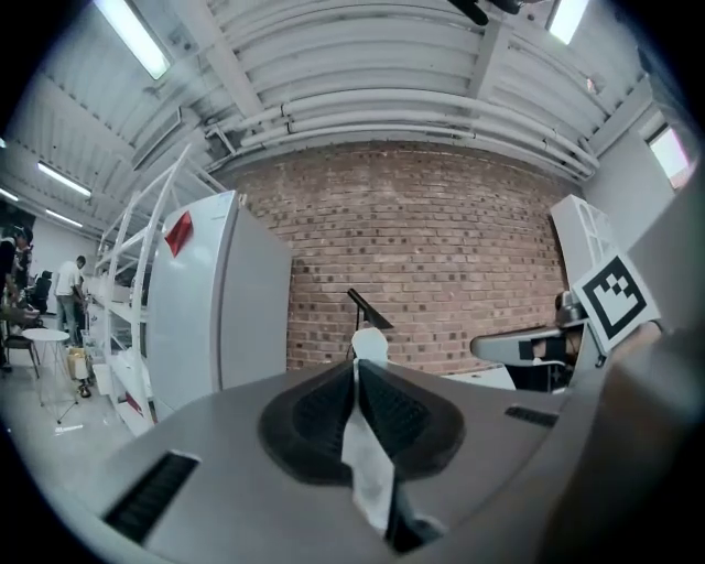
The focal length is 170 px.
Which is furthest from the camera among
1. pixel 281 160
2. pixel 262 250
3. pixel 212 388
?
pixel 281 160

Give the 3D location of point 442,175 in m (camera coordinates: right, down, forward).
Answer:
(0.675, -0.806, 1.045)

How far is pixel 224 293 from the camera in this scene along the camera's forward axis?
46.8cm

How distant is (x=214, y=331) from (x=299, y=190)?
1.120 metres

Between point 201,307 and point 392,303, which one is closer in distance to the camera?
point 201,307

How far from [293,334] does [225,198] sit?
31.01 inches

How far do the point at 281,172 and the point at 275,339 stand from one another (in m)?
1.318

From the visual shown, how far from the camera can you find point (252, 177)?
1236mm

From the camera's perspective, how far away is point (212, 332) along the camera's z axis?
1.337 feet

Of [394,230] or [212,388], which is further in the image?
[394,230]

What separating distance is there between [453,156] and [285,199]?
1.413 metres

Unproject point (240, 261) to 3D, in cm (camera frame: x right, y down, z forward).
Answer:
(-41.5, -7.6, 54.6)

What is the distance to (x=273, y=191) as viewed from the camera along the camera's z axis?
117.0 cm

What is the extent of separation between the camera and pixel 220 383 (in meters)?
0.407

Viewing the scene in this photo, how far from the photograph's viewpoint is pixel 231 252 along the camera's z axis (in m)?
0.499

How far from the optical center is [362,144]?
117.0 cm

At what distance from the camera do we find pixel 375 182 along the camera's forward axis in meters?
1.083

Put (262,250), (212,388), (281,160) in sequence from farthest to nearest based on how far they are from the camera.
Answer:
(281,160)
(262,250)
(212,388)

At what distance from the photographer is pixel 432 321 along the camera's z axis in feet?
2.910

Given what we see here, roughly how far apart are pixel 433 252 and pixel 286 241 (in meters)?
0.953

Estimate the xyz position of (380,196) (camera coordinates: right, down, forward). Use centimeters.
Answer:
(18.9, -58.6, 105.7)

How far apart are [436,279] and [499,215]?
2.487 ft
